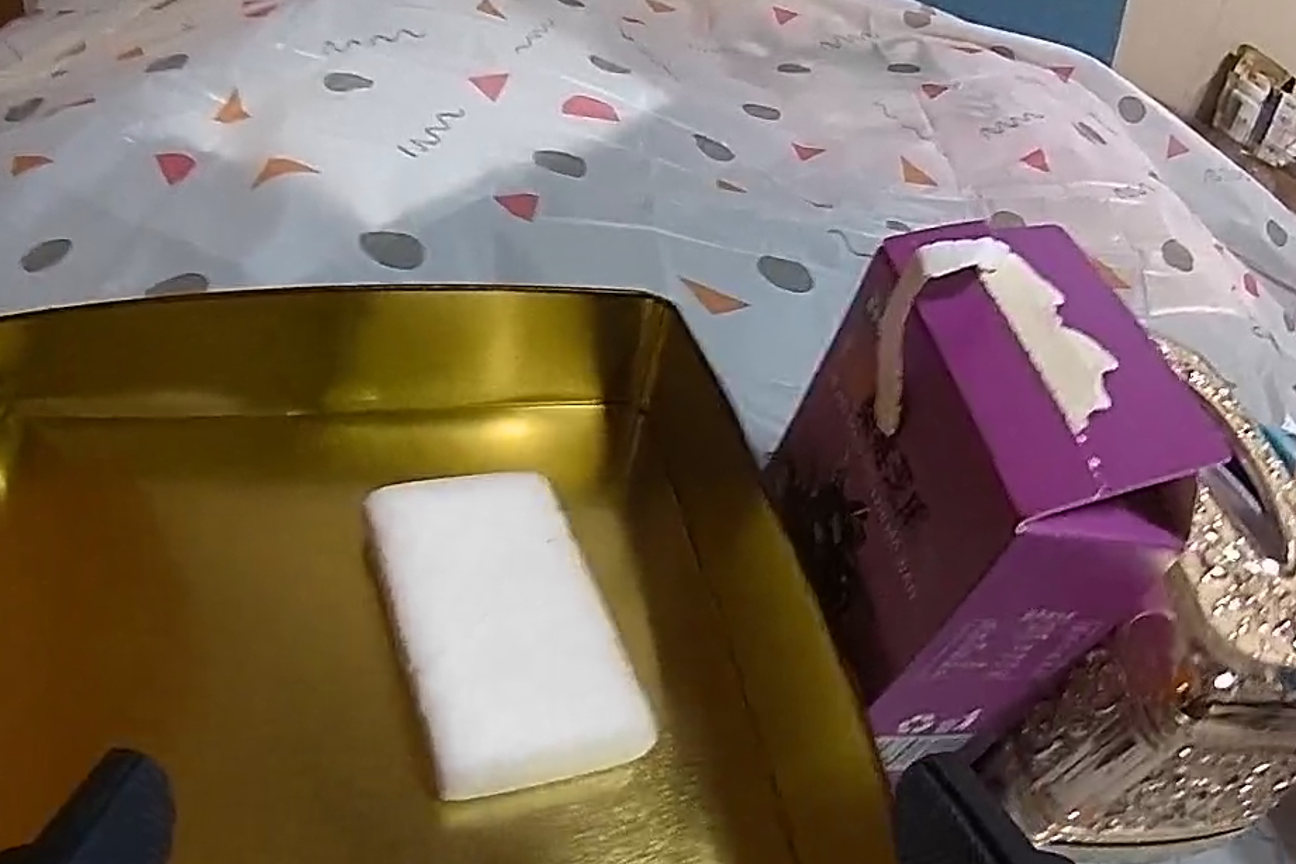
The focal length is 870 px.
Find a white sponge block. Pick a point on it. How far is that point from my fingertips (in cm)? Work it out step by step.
Where the fingertips would meet: pixel (529, 725), depth ≈ 13.1 cm
White sponge block: pixel (525, 688), depth ≈ 20.7 cm
Forward = object depth - fingertip depth = 20.7 - 13.1 = 7.6 cm
Right of the fingertips ≈ -0.1 cm
Down from the fingertips ≈ 1.1 cm
Straight-line distance = √(forward² + right² + down²) = √(7.6² + (-0.1)² + 1.1²) = 7.7 cm
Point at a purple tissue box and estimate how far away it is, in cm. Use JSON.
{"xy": [971, 549], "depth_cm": 16.5}
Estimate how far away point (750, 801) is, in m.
0.23
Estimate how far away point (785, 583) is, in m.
0.22
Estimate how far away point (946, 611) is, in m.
0.17
